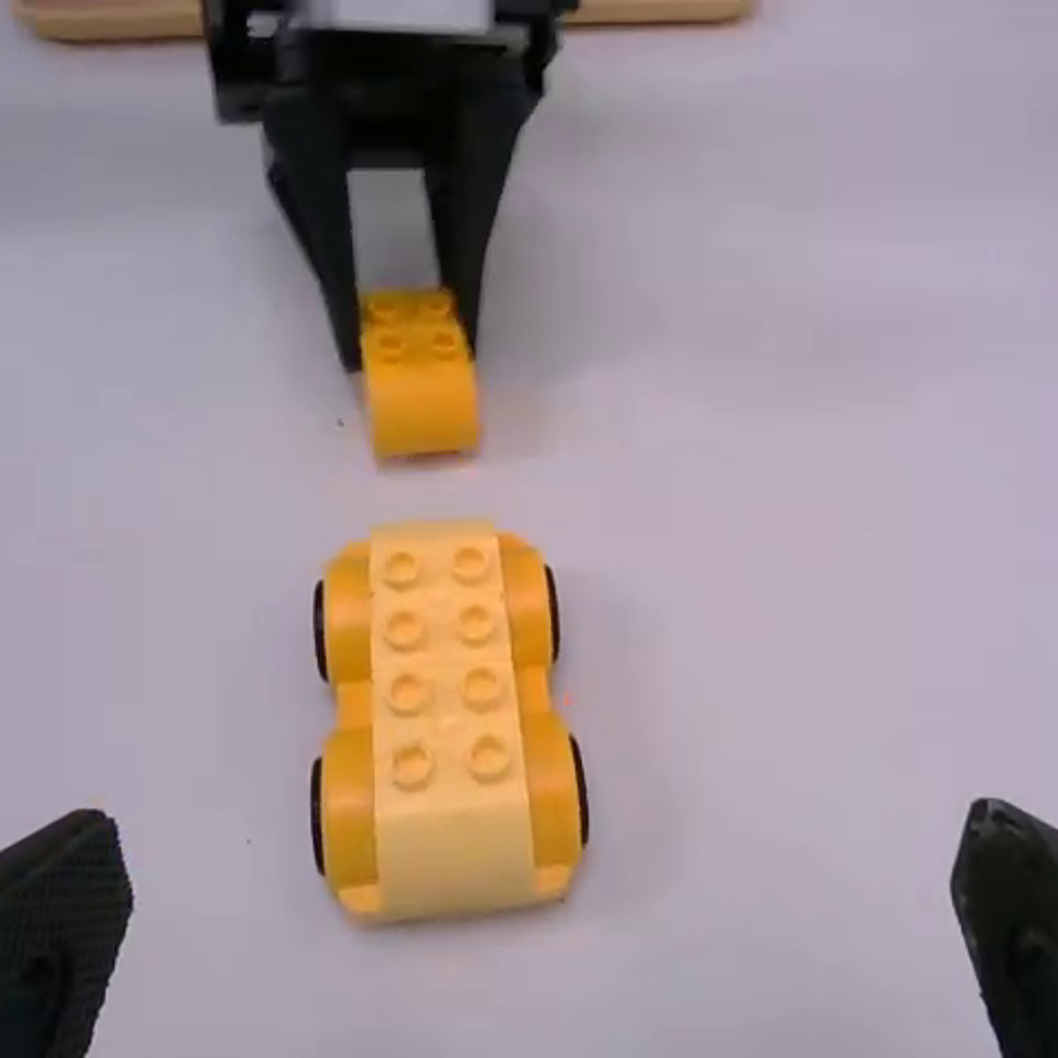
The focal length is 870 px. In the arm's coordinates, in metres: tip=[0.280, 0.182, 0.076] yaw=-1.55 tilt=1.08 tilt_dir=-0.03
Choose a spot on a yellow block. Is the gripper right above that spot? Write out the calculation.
Yellow block: at (419, 373)
Going straight down, the gripper lands at: (495, 1010)
Gap right in the picture ≈ -0.027 m
Gap up in the picture ≈ 0.164 m
Picture right, in the arm's axes = (cos(yaw), sin(yaw)) = (cos(-1.55), sin(-1.55)) = (0.021, -1.000)
Picture up, in the arm's axes = (-sin(yaw), cos(yaw)) = (1.000, 0.021)
Move = gap right * picture right + gap up * picture up = -0.027 * (0.021, -1.000) + 0.164 * (1.000, 0.021) = (0.163, 0.030) m
New position = tip + move = (0.280, 0.182) + (0.163, 0.030) = (0.443, 0.212) m
Distance to move = sqrt(0.163^2 + 0.030^2) = 0.166 m
Lined up (within 0.02 m)? 0.166 >= 0.02, so no
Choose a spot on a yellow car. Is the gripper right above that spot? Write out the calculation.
Yellow car: at (448, 799)
Going straight down, the gripper lands at: (495, 1010)
Gap right in the picture ≈ -0.011 m
Gap up in the picture ≈ 0.033 m
Picture right, in the arm's axes = (cos(yaw), sin(yaw)) = (cos(-1.55), sin(-1.55)) = (0.021, -1.000)
Picture up, in the arm's axes = (-sin(yaw), cos(yaw)) = (1.000, 0.021)
Move = gap right * picture right + gap up * picture up = -0.011 * (0.021, -1.000) + 0.033 * (1.000, 0.021) = (0.033, 0.012) m
New position = tip + move = (0.280, 0.182) + (0.033, 0.012) = (0.313, 0.194) m
Distance to move = sqrt(0.033^2 + 0.012^2) = 0.035 m
Lined up (within 0.02 m)? 0.035 >= 0.02, so no
